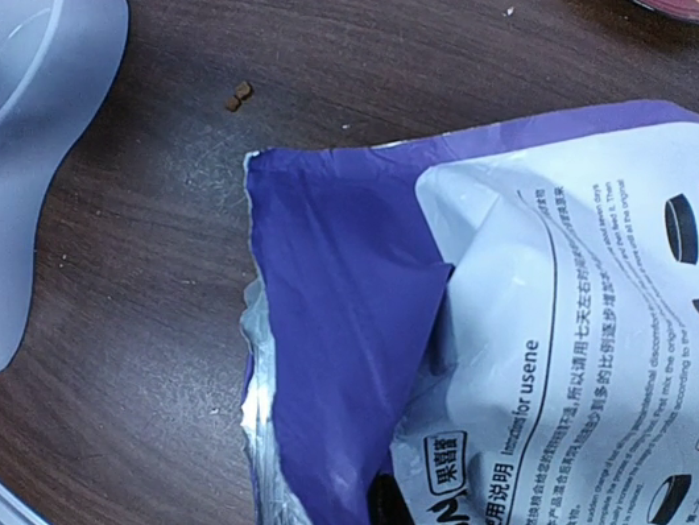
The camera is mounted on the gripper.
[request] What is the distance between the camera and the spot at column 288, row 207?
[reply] Somewhere near 9.8 centimeters.
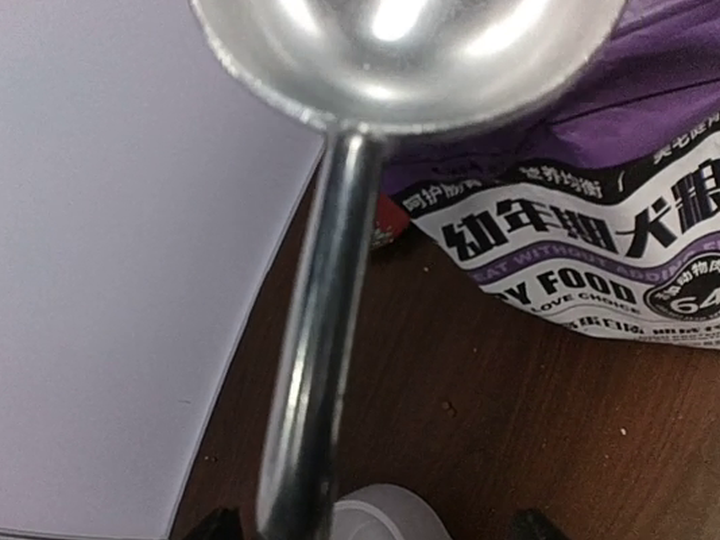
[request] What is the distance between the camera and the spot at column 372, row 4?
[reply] Somewhere near 7.5 centimeters.
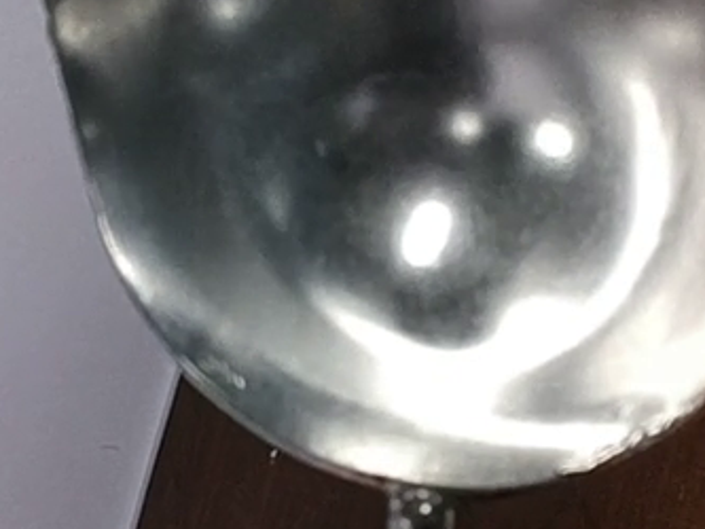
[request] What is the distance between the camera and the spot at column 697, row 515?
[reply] Somewhere near 31.3 centimeters.
